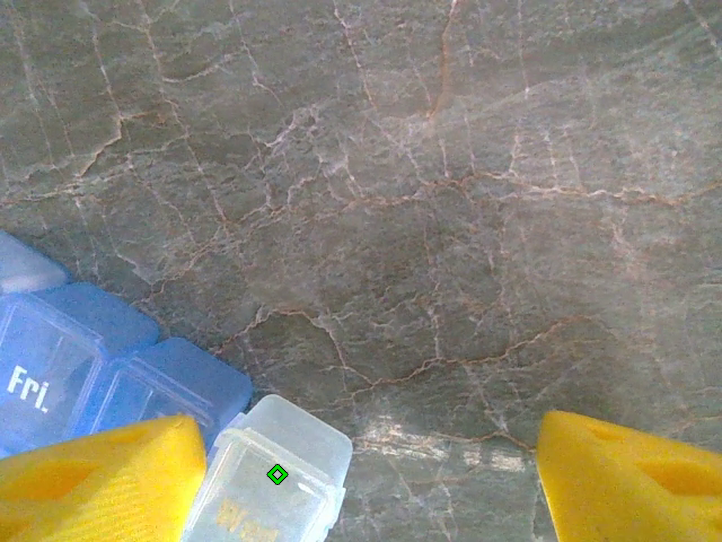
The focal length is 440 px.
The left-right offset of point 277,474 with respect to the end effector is 2 cm left.
